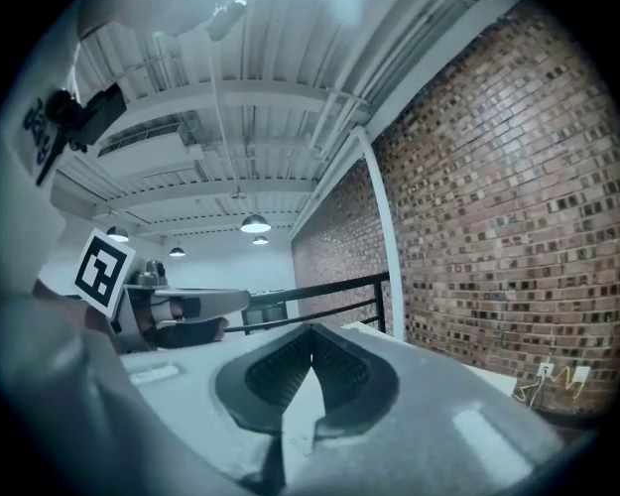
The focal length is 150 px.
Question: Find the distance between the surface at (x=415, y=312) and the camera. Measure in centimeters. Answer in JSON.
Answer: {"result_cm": 110.7}

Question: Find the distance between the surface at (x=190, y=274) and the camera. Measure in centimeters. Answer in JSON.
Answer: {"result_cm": 451.0}

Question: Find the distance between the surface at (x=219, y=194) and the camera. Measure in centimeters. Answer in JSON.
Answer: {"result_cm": 258.3}

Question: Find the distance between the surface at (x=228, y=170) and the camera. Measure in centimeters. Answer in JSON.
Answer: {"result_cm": 235.1}

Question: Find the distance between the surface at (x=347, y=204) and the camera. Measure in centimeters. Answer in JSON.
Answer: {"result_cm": 208.0}

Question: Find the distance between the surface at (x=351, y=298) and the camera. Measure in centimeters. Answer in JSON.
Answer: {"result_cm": 215.3}

